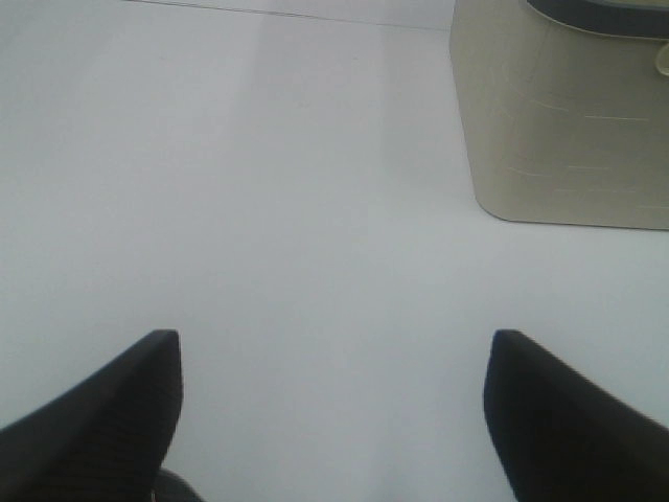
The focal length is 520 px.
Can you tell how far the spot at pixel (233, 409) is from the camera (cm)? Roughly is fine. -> 35cm
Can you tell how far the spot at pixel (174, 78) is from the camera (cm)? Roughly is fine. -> 58cm
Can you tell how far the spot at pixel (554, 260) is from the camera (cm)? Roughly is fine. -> 44cm
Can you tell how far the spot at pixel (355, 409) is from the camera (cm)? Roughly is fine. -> 35cm
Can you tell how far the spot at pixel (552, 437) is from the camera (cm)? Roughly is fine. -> 9cm
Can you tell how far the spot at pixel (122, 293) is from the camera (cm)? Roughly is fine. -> 40cm
